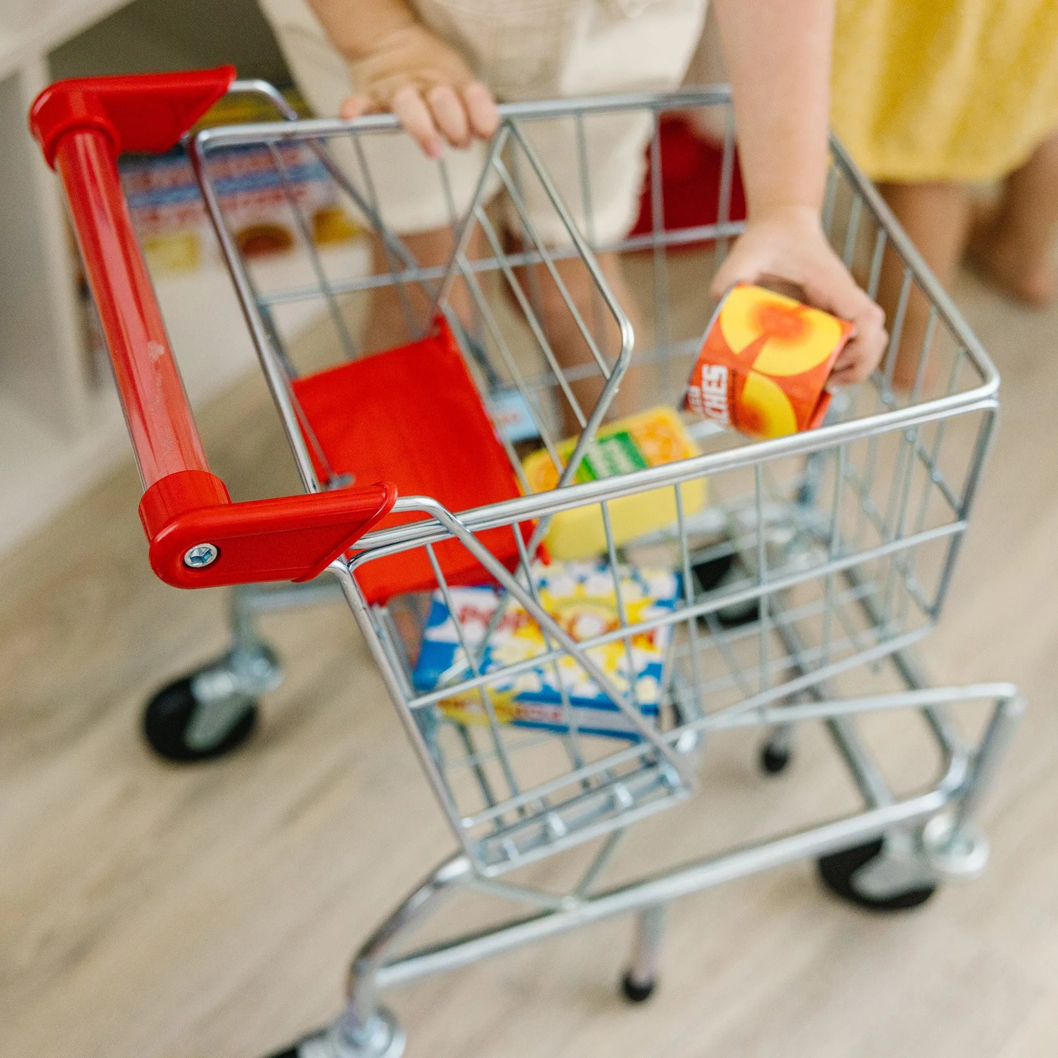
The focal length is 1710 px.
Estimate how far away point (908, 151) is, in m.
1.41
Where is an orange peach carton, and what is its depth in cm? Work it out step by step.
Pixel: (766, 363)
Edge pixels: (707, 418), (827, 312)
Size in pixels = sqrt((827 - 707)^2 + (418 - 312)^2) = 160 px
Actual size ≈ 8.3 cm
Depth = focal length * actual size / size in pixels = 1710 * 8.3 / 160 = 88.7 cm
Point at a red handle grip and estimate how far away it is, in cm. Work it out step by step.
Pixel: (148, 354)
Edge pixels: (80, 79), (254, 578)
Size in pixels = sqrt((254 - 80)^2 + (578 - 79)^2) = 528 px
Actual size ≈ 24.3 cm
Depth = focal length * actual size / size in pixels = 1710 * 24.3 / 528 = 78.7 cm
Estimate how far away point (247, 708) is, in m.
1.31
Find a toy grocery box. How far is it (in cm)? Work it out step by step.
Pixel: (526, 640)
Edge pixels: (416, 667), (669, 631)
Size in pixels = sqrt((669 - 416)^2 + (667 - 631)^2) = 256 px
Actual size ≈ 14.9 cm
Depth = focal length * actual size / size in pixels = 1710 * 14.9 / 256 = 99.5 cm
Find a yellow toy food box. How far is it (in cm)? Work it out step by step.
Pixel: (610, 462)
Edge pixels: (547, 534), (689, 435)
Size in pixels = sqrt((689 - 547)^2 + (534 - 435)^2) = 173 px
Actual size ≈ 10.4 cm
Depth = focal length * actual size / size in pixels = 1710 * 10.4 / 173 = 102.8 cm
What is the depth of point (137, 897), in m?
1.24
